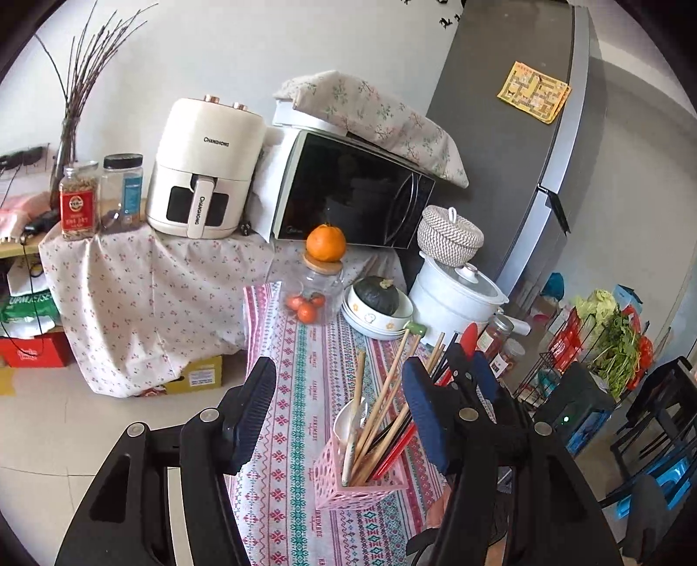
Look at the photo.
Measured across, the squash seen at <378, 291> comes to 0.107 meters.
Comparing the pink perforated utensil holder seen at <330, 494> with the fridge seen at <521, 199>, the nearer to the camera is the pink perforated utensil holder.
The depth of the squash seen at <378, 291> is 0.566 meters.
